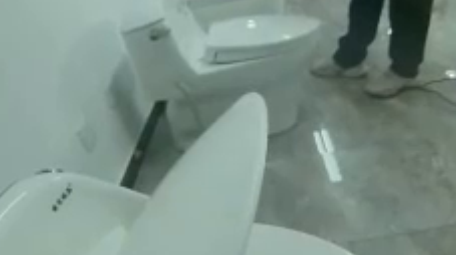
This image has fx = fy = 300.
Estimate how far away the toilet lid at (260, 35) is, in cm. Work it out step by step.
Physical size ~ 41.4 cm
Edge pixels: (207, 45), (318, 26)
Size in pixels = sqrt((318 - 207)**2 + (45 - 26)**2) = 113 px
Distance = focal length * physical size / size in pixels = 300 * 41.4 / 113 = 109.9 cm
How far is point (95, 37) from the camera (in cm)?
110.6
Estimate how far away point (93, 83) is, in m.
1.063
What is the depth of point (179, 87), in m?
1.094
